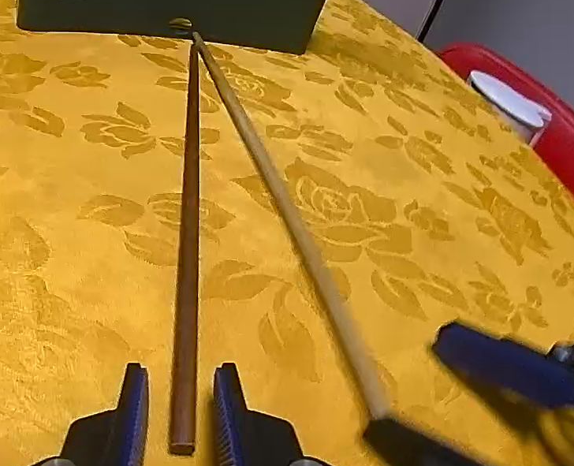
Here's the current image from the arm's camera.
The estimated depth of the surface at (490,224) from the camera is 27.6 centimetres.
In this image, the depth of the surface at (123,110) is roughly 21.3 centimetres.
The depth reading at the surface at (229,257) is 17.1 centimetres.
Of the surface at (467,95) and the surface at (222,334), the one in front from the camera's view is the surface at (222,334).
